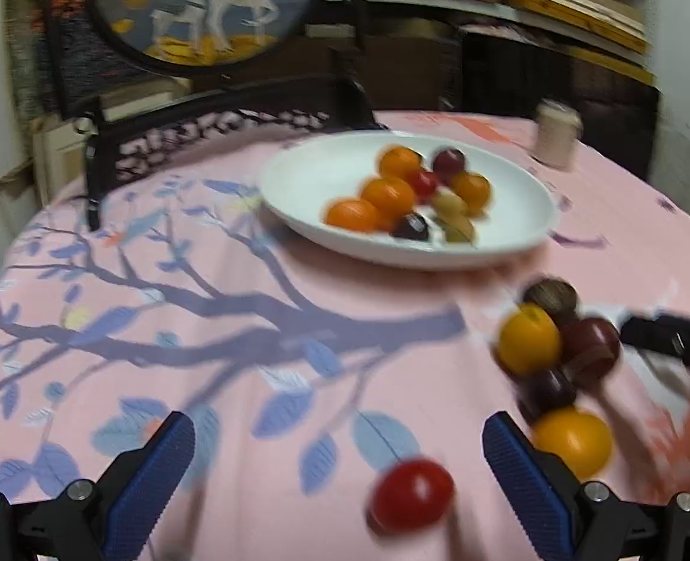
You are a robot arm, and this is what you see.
Between the tomato @ [411, 501] and the spot at [326, 356], the one that comes first in depth is the tomato @ [411, 501].
Of the two, the spot at [534, 67] and the spot at [527, 165], the farther is the spot at [534, 67].
The distance from the camera to the spot at [615, 252] is 27.7 centimeters.
Between the spot at [551, 540] and the spot at [230, 268], the one closer to the camera is the spot at [551, 540].
Taking depth into account, the spot at [230, 268] and the tomato @ [411, 501] are 19.5 centimeters apart.
The spot at [400, 415] has a depth from the camera of 16.4 centimeters.
